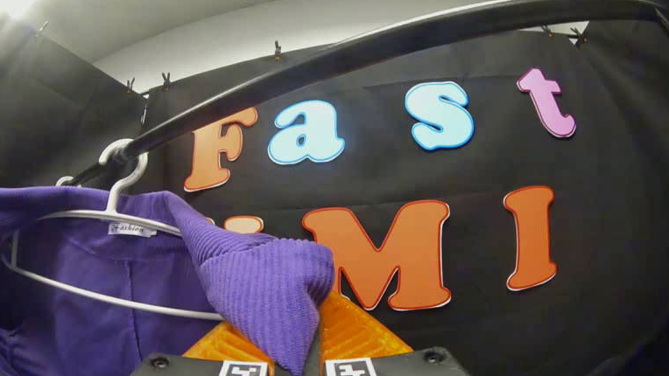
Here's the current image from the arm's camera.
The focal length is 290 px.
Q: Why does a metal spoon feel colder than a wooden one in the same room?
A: Metal conducts heat away from your hand faster than wood does.
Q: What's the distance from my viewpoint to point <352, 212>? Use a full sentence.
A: Seen from the camera, point <352, 212> lies at a depth of 73 cm.
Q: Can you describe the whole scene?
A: A piece of clothing with a ribbed texture hangs from a curved-looking bar on the left, with its collar near the jaws of a gripper at the bottom. Behind it, dark fabric is clipped up along the wall and decorated with large cut-out letters. A pale wall or ceiling shows above the fabric.
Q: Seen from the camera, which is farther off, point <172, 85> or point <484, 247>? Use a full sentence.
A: Between point <172, 85> and point <484, 247>, the object deeper in the scene is point <172, 85>.
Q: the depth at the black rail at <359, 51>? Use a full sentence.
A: From where the picture was taken, the black rail at <359, 51> is about 12 cm away.
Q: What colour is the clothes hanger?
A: The clothes hanger is white.
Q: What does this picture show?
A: A robot gripper is close to a garment on a hanger, which hangs from a rail in front of a dark backdrop with big colourful letters.
